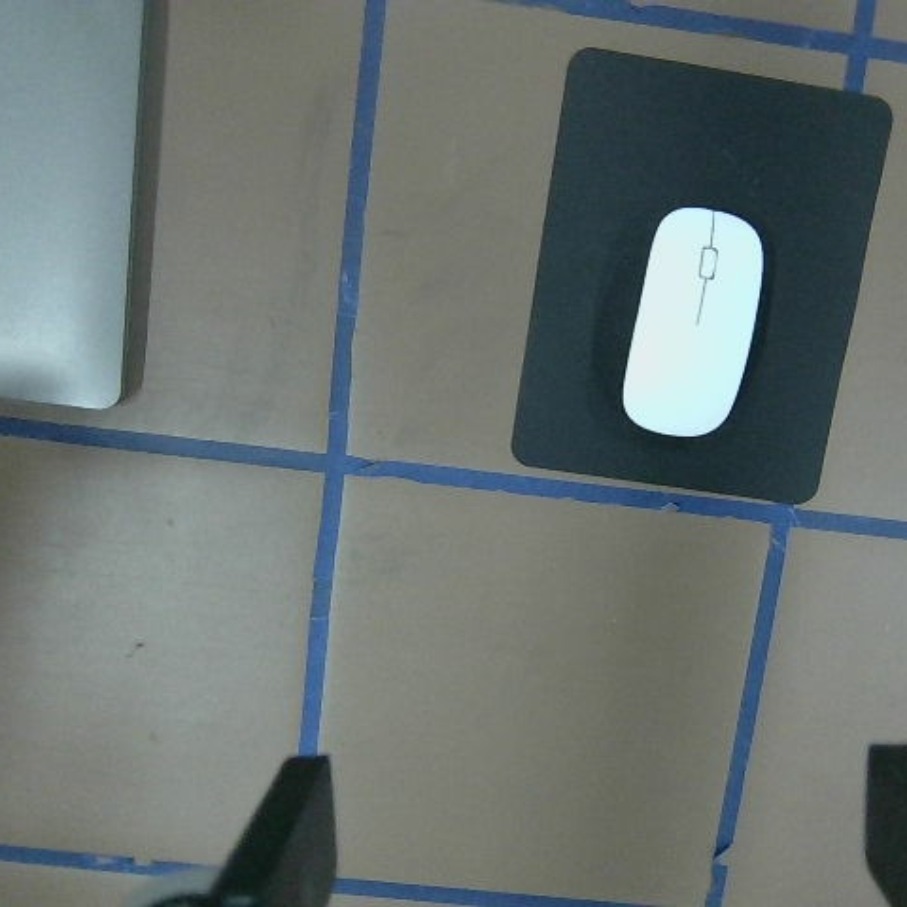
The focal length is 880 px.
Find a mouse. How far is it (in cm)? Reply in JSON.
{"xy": [696, 322], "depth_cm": 43.1}
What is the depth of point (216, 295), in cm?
44.1
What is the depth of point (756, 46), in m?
0.43
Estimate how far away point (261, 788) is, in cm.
48.5
